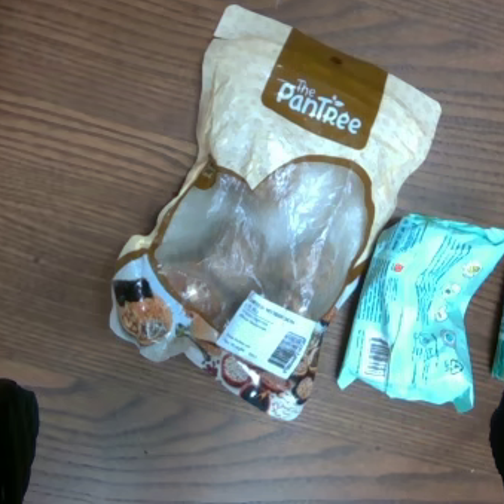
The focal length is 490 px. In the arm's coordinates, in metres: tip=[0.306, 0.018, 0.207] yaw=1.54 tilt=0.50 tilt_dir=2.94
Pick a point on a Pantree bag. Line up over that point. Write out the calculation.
Pantree bag: at (281, 222)
Spot straight below the gripper: (228, 308)
Error right in the image: about 0.030 m
Error up in the image: about 0.050 m
Image right, in the arm's axes = (cos(yaw), sin(yaw)) = (cos(1.54), sin(1.54)) = (0.031, 1.000)
Image up, in the arm's axes = (-sin(yaw), cos(yaw)) = (-1.000, 0.031)
Move = error right * image right + error up * image up = 0.030 * (0.031, 1.000) + 0.050 * (-1.000, 0.031) = (-0.049, 0.032) m
Target = tip + move = (0.306, 0.018) + (-0.049, 0.032) = (0.257, 0.050) m
Length of the move = sqrt((-0.049)^2 + 0.032^2) = 0.059 m
Lined up before the move (within 0.02 m)? 0.059 >= 0.02, so no
